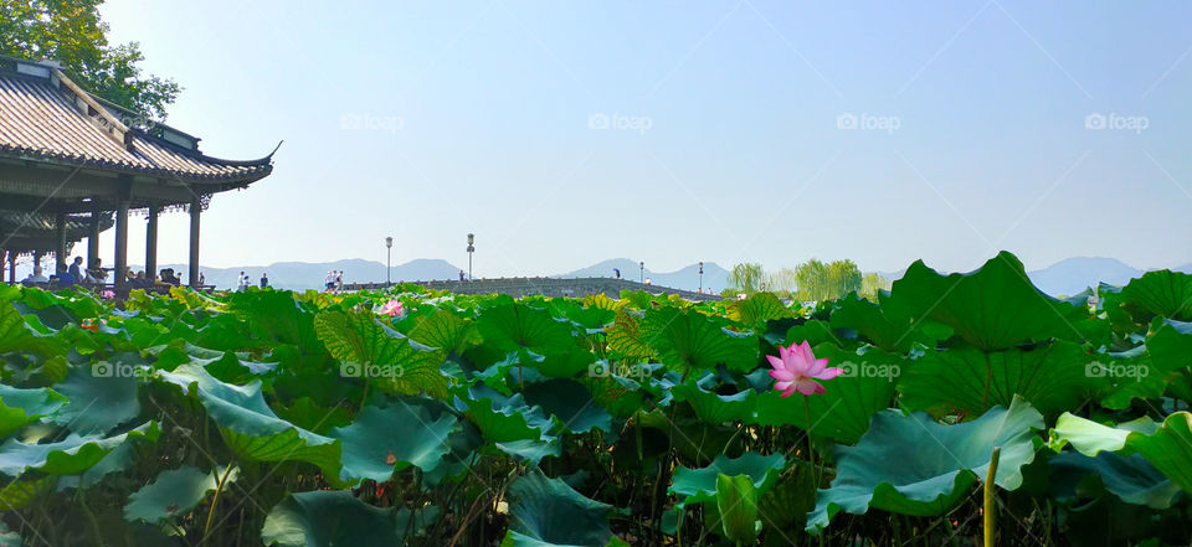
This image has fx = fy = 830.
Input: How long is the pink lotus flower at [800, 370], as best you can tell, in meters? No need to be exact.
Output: Approximately 0.2 meters.
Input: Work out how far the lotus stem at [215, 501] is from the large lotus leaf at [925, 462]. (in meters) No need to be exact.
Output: Approximately 1.8 meters.
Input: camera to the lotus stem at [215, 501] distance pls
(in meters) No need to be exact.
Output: Approximately 2.0 meters.
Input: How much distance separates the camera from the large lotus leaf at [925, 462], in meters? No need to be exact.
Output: Approximately 2.0 meters.
